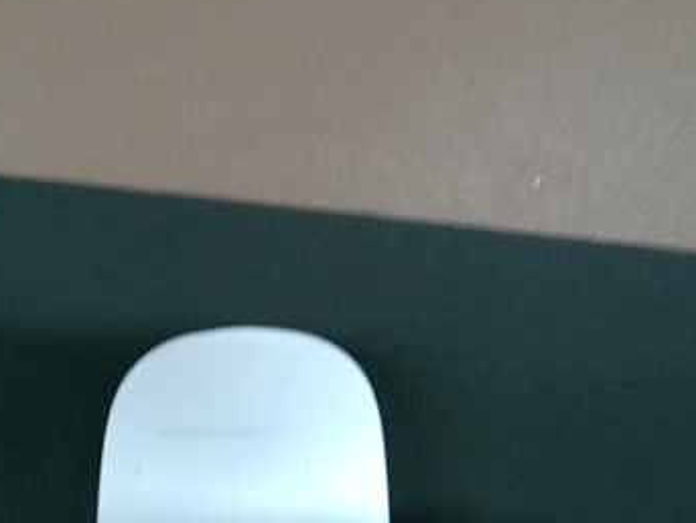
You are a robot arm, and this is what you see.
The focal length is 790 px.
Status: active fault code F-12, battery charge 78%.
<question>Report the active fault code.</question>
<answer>The active fault code is F-12.</answer>
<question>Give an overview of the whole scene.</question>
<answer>A smooth white object with a rounded end, which looks like a computer mouse, extends out of the bottom of the view. It is against a dark area, and a plain brownish-beige surface with a tiny pale speck fills the top. The image is slightly blurry and little else is in view.</answer>
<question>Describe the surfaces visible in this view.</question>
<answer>There is a dark, nearly black surface next to a plain brownish-beige one, with a straight edge between them.</answer>
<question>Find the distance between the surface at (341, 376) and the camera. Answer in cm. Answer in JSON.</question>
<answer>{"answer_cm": 15.9}</answer>
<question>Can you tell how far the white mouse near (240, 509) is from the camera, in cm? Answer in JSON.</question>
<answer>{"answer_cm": 15.0}</answer>
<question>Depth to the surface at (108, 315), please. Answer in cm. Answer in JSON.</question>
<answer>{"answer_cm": 16.8}</answer>
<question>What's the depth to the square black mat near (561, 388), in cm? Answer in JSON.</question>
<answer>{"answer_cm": 17.2}</answer>
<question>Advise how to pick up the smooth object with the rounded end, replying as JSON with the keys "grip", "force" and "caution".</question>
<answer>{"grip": "close on its two opposite long sides", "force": "light to moderate", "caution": "the smooth surface may slip, so lift slowly"}</answer>
